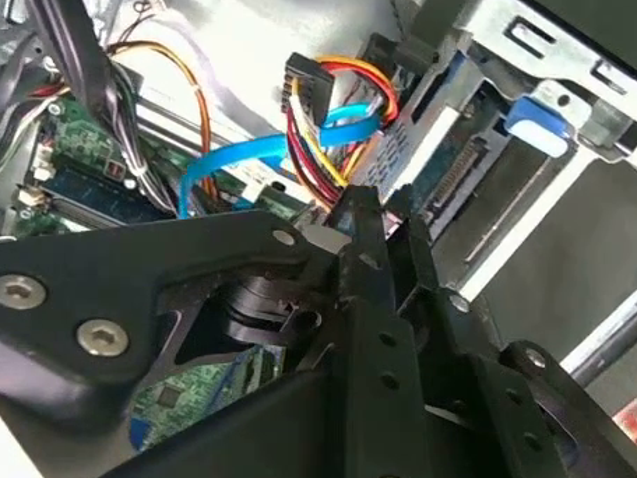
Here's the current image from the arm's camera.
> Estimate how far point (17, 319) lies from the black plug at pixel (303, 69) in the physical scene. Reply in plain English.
~12 cm
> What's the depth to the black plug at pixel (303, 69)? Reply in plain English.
Estimated at 17 cm.
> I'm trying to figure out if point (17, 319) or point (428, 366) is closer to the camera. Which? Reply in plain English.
The closer one is point (17, 319).
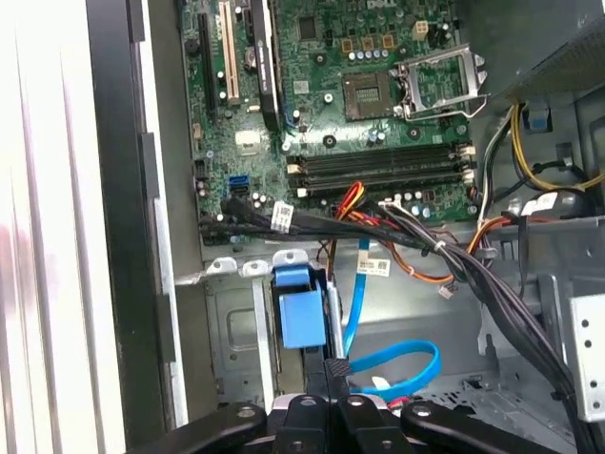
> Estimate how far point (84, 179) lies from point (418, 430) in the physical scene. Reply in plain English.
~35 cm
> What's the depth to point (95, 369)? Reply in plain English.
Estimated at 34 cm.
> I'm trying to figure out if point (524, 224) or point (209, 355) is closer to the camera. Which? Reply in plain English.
The closer one is point (524, 224).
